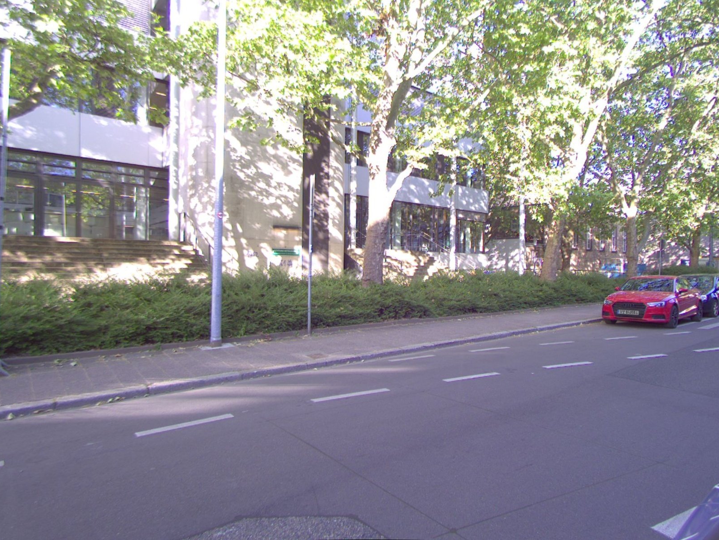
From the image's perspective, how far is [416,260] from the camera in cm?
2202

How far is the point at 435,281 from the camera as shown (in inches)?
554

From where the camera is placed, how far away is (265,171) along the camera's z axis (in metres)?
17.5

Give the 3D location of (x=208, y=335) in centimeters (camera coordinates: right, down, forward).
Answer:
(-277, 114, 828)

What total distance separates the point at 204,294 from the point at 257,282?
1.08 m

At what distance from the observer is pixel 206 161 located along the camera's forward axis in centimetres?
1663

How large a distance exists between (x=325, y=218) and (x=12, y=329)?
13580mm

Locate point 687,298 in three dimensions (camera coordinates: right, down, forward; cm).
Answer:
(932, 79, 1247)

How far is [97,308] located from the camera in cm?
789

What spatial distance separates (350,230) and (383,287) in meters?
10.3

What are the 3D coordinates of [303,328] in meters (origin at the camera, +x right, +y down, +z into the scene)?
(-1.18, 1.18, 9.41)

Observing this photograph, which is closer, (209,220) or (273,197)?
(209,220)

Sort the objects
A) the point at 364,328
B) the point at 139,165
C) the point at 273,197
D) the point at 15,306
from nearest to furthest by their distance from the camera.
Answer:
the point at 15,306 < the point at 364,328 < the point at 273,197 < the point at 139,165

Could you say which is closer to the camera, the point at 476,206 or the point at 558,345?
the point at 558,345

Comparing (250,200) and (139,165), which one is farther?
(139,165)

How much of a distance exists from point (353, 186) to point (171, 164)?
8.29m

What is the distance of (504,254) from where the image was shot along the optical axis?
143 ft

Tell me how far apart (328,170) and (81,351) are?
13842 millimetres

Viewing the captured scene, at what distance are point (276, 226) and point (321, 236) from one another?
231 cm

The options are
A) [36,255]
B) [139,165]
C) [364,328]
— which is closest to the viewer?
[364,328]

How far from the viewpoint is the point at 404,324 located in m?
10.9

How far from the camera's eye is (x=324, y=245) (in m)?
19.3

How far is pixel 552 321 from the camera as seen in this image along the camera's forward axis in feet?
40.8
